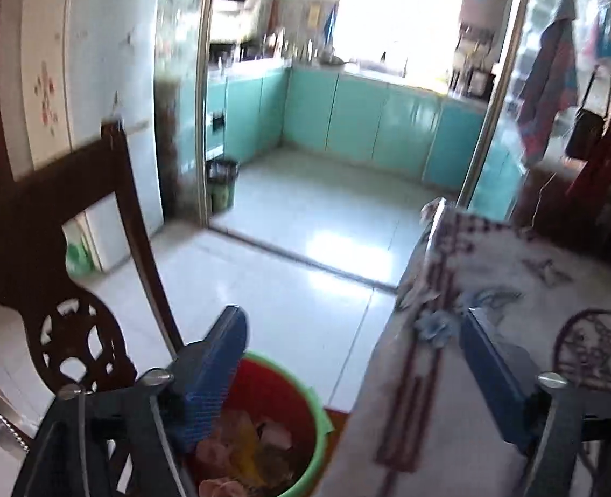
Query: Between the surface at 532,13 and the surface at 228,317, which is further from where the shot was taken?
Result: The surface at 532,13
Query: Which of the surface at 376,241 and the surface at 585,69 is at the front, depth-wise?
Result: The surface at 585,69
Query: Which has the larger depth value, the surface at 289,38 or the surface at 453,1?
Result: The surface at 289,38
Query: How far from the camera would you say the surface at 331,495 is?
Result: 9.8 in
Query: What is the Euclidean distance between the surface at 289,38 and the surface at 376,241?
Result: 91.0 in
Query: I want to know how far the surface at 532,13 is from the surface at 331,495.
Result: 51.4 in
